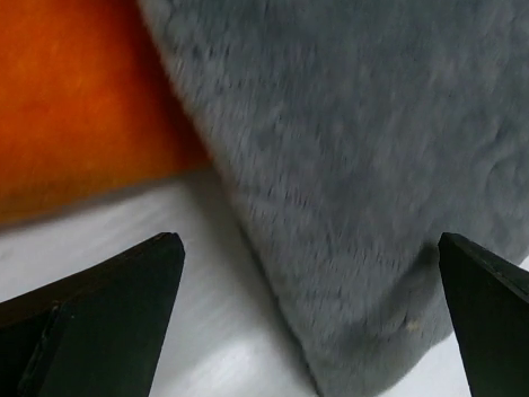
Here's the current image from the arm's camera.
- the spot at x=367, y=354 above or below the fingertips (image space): below
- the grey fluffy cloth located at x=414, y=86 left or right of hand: right
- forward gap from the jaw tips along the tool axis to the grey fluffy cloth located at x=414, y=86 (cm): 3.4
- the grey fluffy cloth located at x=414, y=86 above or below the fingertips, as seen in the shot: above
